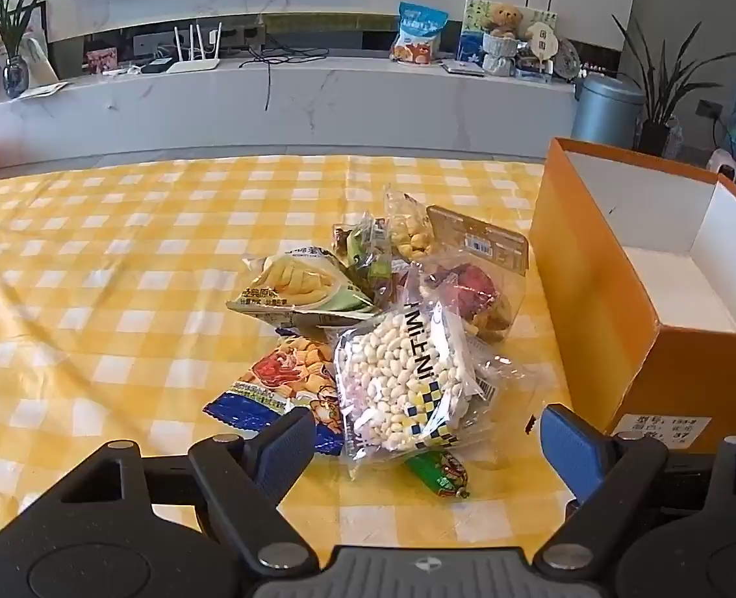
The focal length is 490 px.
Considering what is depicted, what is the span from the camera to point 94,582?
50mm

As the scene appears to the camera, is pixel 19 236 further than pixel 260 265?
Yes

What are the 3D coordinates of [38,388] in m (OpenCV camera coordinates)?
(-0.253, 0.066, 0.301)

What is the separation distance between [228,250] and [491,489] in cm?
32.1

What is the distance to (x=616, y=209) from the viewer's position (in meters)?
0.460

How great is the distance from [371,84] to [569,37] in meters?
0.842

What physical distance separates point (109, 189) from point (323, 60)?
4.244 ft

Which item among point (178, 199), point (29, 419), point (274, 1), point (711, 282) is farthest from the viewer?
point (274, 1)

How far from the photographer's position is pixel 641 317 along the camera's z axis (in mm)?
228

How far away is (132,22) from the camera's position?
153.5 centimetres

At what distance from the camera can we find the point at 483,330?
0.995ft

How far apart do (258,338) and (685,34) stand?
215.8 cm

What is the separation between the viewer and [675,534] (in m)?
0.055

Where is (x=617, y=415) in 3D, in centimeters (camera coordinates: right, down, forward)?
(14.2, 6.8, 24.7)

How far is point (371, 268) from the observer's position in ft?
1.113

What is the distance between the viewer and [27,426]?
27.5 centimetres

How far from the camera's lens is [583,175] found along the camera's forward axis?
0.443 m

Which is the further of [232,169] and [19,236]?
[232,169]

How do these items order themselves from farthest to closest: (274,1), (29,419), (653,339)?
(274,1) → (29,419) → (653,339)

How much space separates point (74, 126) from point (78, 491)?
77.63 inches

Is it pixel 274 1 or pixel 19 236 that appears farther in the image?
pixel 274 1

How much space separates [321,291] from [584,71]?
5.790ft

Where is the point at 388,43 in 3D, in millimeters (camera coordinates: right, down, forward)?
(52, -987, 1696)
